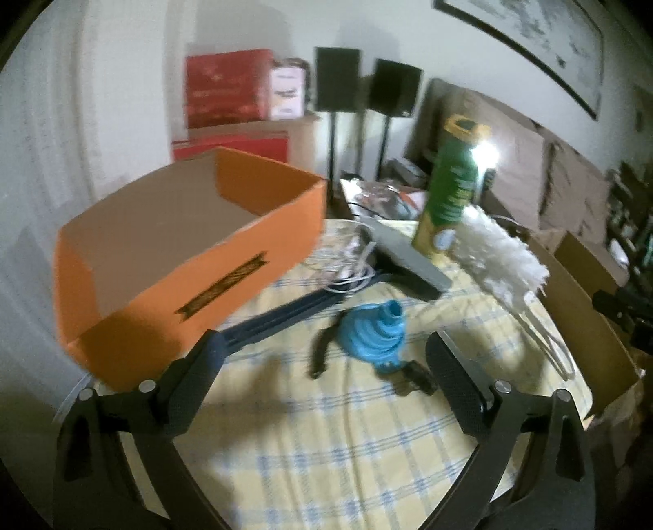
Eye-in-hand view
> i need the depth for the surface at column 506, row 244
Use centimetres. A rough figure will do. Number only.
29
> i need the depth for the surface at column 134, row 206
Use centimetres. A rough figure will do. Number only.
30
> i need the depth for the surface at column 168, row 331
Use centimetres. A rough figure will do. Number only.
18
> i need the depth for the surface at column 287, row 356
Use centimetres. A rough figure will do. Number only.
22
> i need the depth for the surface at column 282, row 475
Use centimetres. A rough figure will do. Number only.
14
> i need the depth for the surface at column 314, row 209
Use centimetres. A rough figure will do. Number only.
27
